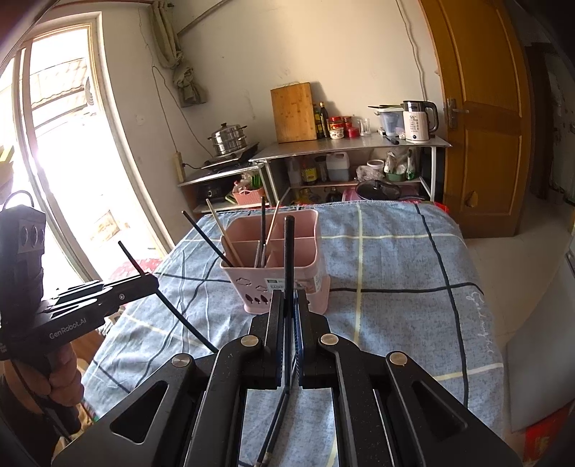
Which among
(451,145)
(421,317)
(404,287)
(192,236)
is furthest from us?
(451,145)

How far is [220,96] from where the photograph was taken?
1.493m

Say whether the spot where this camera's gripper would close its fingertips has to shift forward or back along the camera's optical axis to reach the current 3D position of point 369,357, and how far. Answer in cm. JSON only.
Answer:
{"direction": "back", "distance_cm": 6.0}

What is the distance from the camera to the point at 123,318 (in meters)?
0.420

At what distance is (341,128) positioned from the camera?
4.336 feet

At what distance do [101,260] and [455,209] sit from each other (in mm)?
4248

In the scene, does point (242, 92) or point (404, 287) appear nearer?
point (404, 287)

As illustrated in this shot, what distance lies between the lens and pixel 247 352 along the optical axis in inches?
2.79

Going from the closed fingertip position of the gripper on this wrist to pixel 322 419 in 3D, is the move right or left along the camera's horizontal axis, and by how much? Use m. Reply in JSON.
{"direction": "right", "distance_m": 0.043}

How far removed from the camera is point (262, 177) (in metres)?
1.347

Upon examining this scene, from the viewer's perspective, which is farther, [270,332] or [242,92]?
[242,92]

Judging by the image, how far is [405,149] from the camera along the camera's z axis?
1.203m

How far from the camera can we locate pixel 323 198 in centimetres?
174.9

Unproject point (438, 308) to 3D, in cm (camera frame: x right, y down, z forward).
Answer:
(23.8, 10.5, 27.3)

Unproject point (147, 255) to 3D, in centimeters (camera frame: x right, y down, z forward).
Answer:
(-157.3, 15.8, 215.4)

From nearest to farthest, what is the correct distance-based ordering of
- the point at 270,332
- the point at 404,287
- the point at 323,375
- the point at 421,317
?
the point at 323,375 → the point at 270,332 → the point at 421,317 → the point at 404,287

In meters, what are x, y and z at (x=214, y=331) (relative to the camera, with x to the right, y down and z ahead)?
(-0.126, 0.160, 0.353)

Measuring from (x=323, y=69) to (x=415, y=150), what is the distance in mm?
869

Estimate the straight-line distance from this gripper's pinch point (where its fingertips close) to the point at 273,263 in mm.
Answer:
205

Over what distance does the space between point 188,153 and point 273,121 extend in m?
0.729

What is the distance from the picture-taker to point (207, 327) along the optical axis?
36.4cm

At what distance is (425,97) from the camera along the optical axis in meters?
1.078

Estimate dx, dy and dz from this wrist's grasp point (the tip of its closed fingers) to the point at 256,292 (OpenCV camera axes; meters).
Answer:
(-0.049, 0.046, 0.215)

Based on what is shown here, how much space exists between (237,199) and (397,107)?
4.048ft

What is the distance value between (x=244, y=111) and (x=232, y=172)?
63.5 cm

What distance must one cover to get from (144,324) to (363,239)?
0.528 metres

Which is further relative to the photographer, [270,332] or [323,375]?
[270,332]
